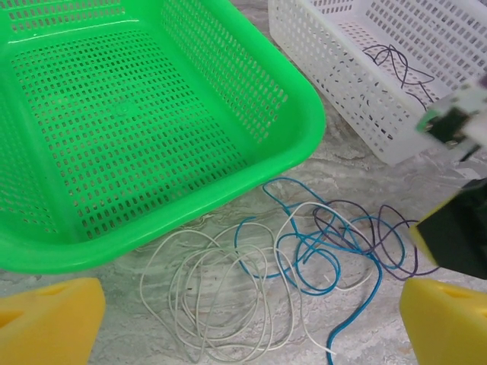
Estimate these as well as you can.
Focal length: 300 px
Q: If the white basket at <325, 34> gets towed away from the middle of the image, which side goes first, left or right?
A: right
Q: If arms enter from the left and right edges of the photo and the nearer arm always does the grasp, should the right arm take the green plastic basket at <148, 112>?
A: no
